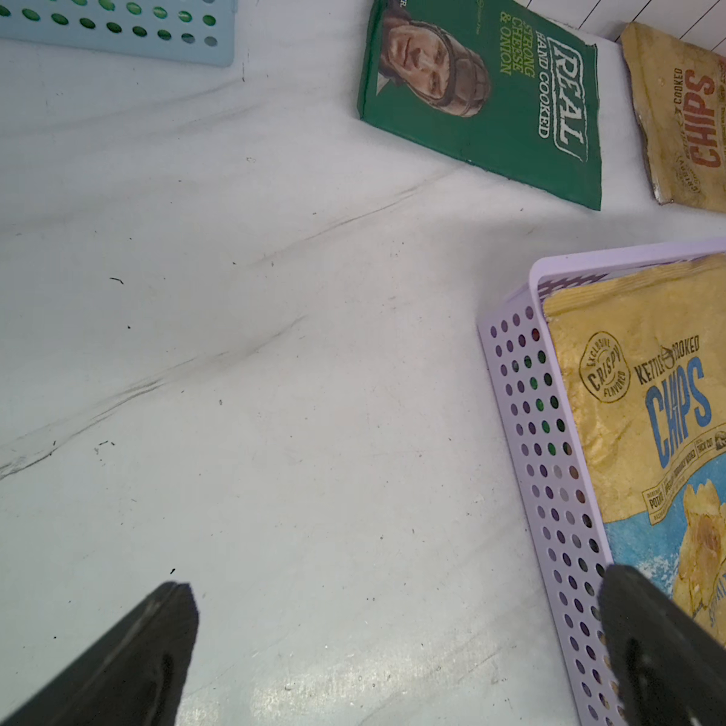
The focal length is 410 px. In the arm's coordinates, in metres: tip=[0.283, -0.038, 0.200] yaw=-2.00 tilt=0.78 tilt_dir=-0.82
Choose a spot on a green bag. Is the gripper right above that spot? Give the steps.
Green bag: pixel (477, 77)
Where the gripper would land: (269, 514)
Gap right in the image ≈ 0.170 m
Gap up in the image ≈ 0.359 m
Image right, in the arm's axes = (cos(yaw), sin(yaw)) = (cos(-2.00), sin(-2.00)) = (-0.416, -0.909)
Image up, in the arm's axes = (-sin(yaw), cos(yaw)) = (0.909, -0.416)
Move = gap right * image right + gap up * image up = 0.170 * (-0.416, -0.909) + 0.359 * (0.909, -0.416) = (0.256, -0.304) m
Goal = tip + move = (0.283, -0.038) + (0.256, -0.304) = (0.539, -0.342) m
Length of the move = sqrt(0.256^2 + (-0.304)^2) = 0.397 m
Lined up (within 0.02 m)? 0.397 >= 0.02, so no
